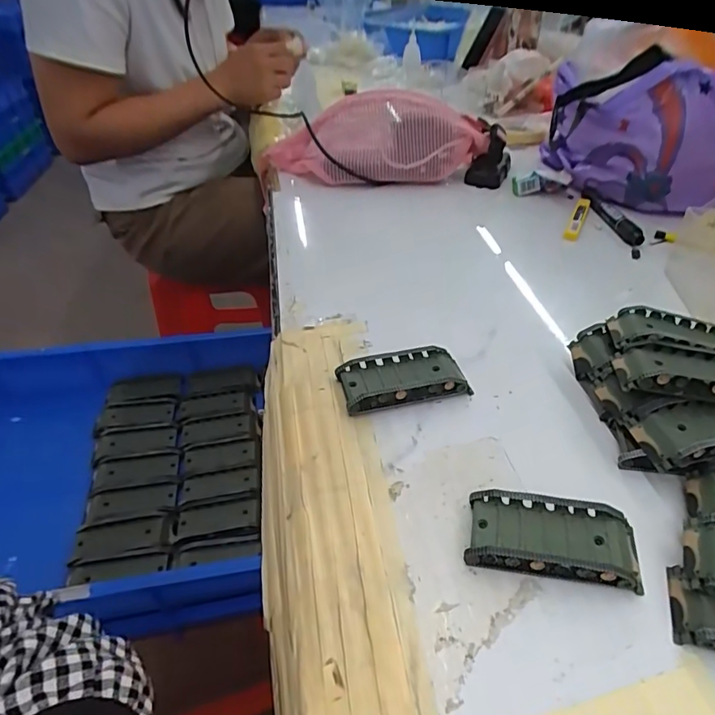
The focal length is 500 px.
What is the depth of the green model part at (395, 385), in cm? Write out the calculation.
Edge pixels: (342, 389), (460, 368)
Real size ~ 9.1 cm
Size in the image = sqrt((460 - 342)**2 + (389 - 368)**2) = 120 px
Depth = focal length * real size / size in the image = 500 * 9.1 / 120 = 37.9 cm
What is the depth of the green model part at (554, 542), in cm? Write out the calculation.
Edge pixels: (471, 523), (637, 551)
Real size ~ 9.7 cm
Size in the image = sqrt((637 - 471)**2 + (551 - 523)**2) = 168 px
Depth = focal length * real size / size in the image = 500 * 9.7 / 168 = 28.9 cm
